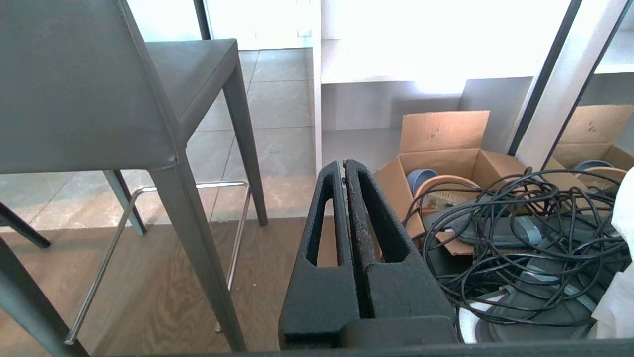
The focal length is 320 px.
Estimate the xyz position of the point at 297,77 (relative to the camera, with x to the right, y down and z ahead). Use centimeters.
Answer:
(-12.3, -63.6, 198.3)

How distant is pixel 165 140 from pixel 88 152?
0.089m

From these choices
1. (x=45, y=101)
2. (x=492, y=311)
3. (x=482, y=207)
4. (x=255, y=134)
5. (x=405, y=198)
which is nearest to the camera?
(x=45, y=101)

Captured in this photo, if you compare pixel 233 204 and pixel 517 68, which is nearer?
pixel 517 68

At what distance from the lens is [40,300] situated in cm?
57.1

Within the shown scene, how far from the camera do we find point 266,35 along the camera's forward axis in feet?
7.795

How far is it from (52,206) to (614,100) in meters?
1.868

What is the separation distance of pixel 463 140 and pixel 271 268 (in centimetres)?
64.8

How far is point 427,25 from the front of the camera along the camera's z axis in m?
1.001

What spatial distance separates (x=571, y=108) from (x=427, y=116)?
1.017 ft

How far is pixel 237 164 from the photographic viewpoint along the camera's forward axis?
127.9cm

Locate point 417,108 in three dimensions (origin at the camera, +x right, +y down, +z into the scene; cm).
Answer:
(37.6, -26.7, 119.6)

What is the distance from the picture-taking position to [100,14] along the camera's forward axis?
278mm

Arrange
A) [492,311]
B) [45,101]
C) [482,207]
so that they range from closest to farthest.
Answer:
[45,101] < [492,311] < [482,207]

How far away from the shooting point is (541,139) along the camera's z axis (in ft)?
2.667

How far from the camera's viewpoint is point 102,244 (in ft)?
3.180

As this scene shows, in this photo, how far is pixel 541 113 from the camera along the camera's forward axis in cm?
81.5

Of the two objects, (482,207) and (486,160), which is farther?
(486,160)

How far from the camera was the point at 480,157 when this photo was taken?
905mm

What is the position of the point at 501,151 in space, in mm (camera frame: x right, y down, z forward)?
(556, -86, 954)

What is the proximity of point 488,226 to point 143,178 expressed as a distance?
3.891ft

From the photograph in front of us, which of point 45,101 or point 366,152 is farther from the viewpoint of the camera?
point 366,152

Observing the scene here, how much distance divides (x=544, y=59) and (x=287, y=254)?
83.3 cm
